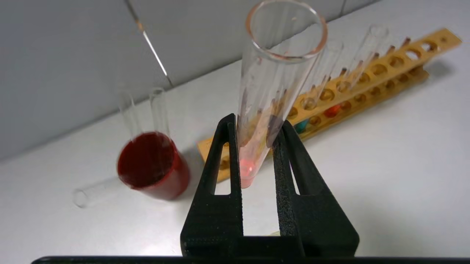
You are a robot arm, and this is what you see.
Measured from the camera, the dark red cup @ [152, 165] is 36cm away.
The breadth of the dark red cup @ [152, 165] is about 10cm.
